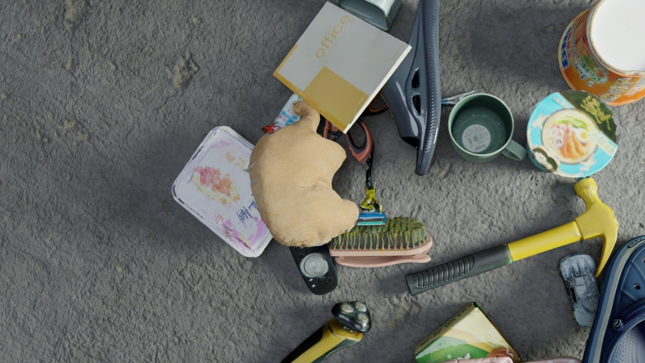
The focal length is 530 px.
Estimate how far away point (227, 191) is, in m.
0.78
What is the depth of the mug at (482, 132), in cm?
73.3
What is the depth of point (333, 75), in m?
0.76
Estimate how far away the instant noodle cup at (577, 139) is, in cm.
71.3
